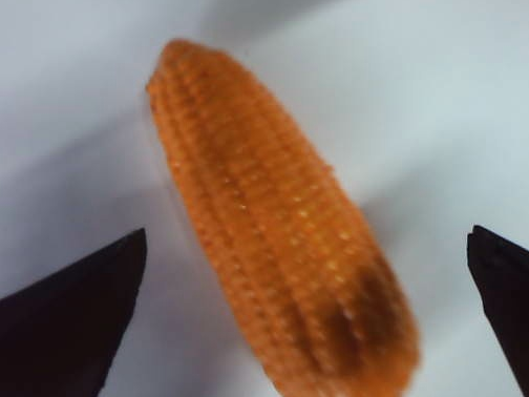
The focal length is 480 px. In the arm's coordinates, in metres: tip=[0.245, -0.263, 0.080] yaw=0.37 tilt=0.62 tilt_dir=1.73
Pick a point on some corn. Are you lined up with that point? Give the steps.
Corn: at (280, 232)
Where the gripper would land if it went straight down: (304, 245)
Error right in the image ≈ -0.007 m
Error up in the image ≈ 0.004 m
Image right, in the arm's axes = (cos(yaw), sin(yaw)) = (cos(0.37), sin(0.37)) = (0.932, 0.362)
Image up, in the arm's axes = (-sin(yaw), cos(yaw)) = (-0.362, 0.932)
Move = error right · image right + error up · image up = -0.007 · (0.932, 0.362) + 0.004 · (-0.362, 0.932) = (-0.008, 0.001) m
Target = tip + move = (0.245, -0.263) + (-0.008, 0.001) = (0.237, -0.262) m
Distance to move = √((-0.008)² + 0.001²) = 0.008 m
Lined up (within 0.02 m)? 0.008 < 0.02, so yes
